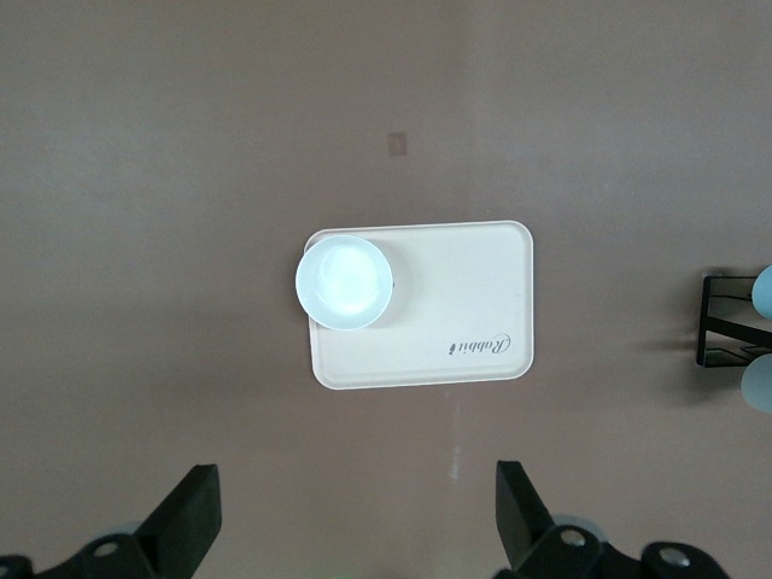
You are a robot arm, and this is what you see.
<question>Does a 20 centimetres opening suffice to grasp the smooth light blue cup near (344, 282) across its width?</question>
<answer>yes</answer>
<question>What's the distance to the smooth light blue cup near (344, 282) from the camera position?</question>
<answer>It's roughly 24.1 inches from the lens.</answer>
